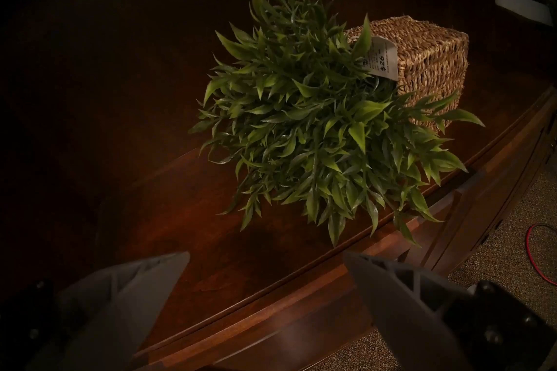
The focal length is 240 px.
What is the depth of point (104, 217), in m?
0.358
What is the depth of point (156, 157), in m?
0.386
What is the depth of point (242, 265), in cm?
24.3
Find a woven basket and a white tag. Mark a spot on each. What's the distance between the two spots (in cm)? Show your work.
Woven basket: pixel (432, 51), depth ≈ 19.3 cm
White tag: pixel (381, 60), depth ≈ 19.2 cm
Difference in the image plane ≈ 6.0 cm
Depth difference = 19.3 − 19.2 = 0.1 cm
Distance = √(difference in the image plane² + depth difference²) = √(6.0² + 0.1²) = 6.0 cm
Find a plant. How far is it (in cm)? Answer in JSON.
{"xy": [354, 134], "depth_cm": 17.0}
